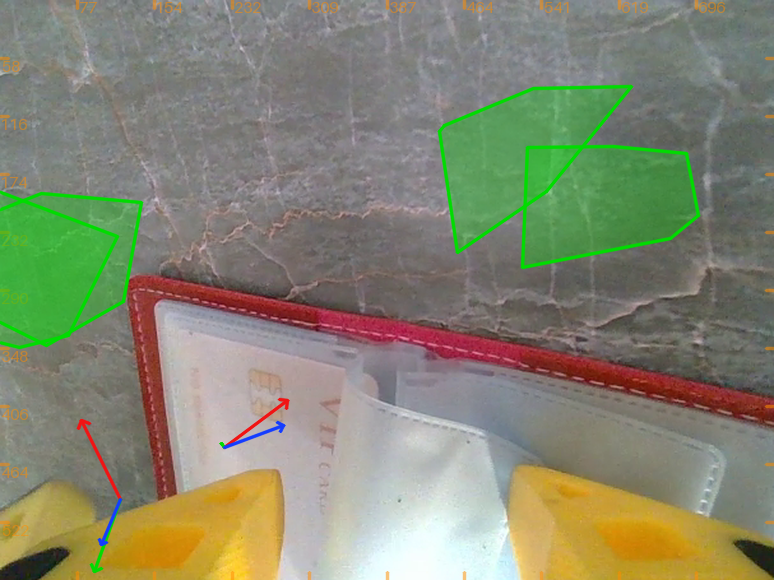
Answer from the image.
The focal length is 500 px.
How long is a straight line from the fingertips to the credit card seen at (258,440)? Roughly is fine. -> Estimated at 44 millimeters.
